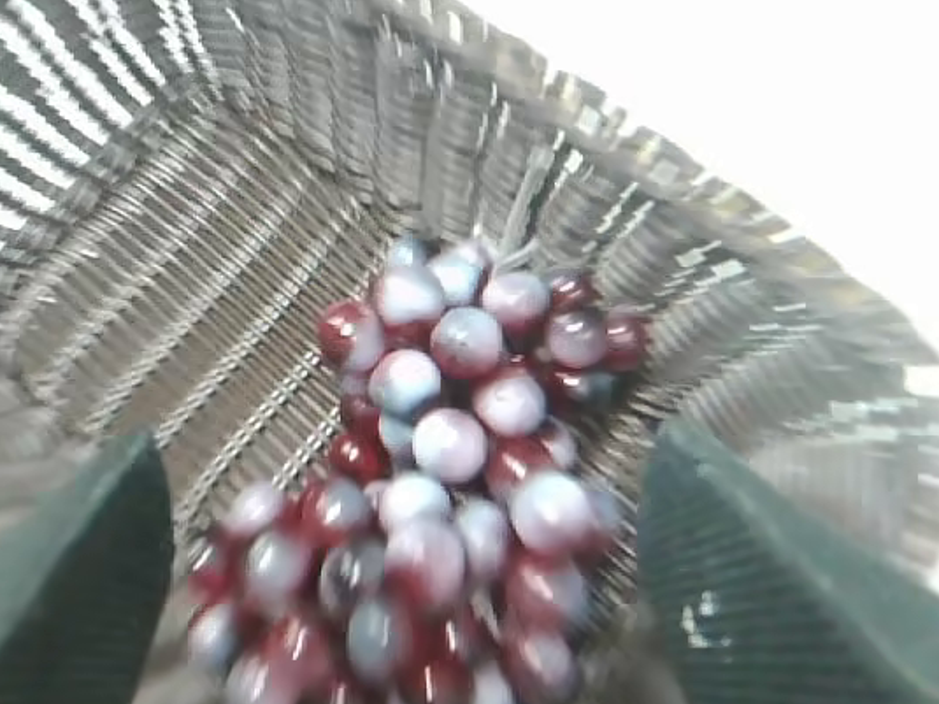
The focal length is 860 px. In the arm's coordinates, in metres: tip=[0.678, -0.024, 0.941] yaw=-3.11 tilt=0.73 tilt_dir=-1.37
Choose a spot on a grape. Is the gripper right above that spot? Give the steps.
Grape: at (430, 492)
Going straight down, the gripper lands at: (457, 531)
Gap right in the image ≈ -0.008 m
Gap up in the image ≈ 0.009 m
Image right, in the arm's axes = (cos(yaw), sin(yaw)) = (cos(-3.11), sin(-3.11)) = (-1.000, -0.032)
Image up, in the arm's axes = (-sin(yaw), cos(yaw)) = (0.032, -1.000)
Move = gap right × image right + gap up × image up = -0.008 × (-1.000, -0.032) + 0.009 × (0.032, -1.000) = (0.008, -0.009) m
Target = tip + move = (0.678, -0.024) + (0.008, -0.009) = (0.686, -0.033) m
Distance to move = √(0.008² + (-0.009)²) = 0.012 m
Lined up (within 0.02 m)? 0.012 < 0.02, so yes
